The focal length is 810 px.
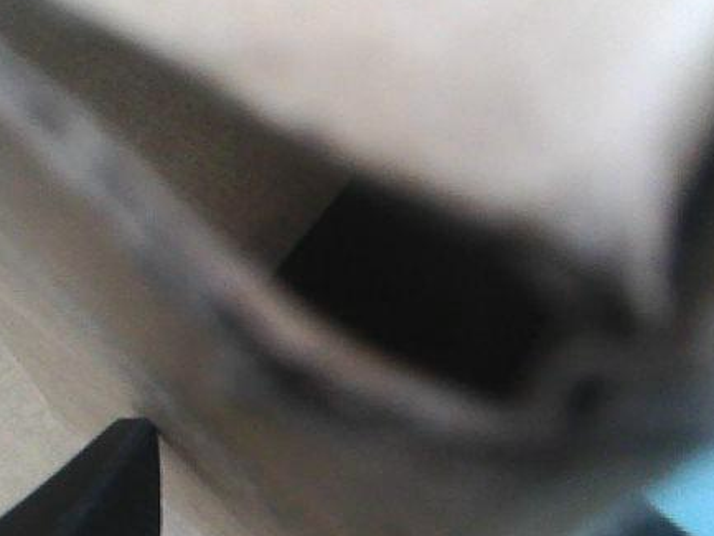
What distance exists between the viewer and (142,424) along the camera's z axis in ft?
0.369

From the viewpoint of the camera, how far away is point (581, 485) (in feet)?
0.330

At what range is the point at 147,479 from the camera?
110mm

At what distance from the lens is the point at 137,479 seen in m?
0.105

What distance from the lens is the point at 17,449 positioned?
0.805 ft

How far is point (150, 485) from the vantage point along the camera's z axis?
11.2 centimetres
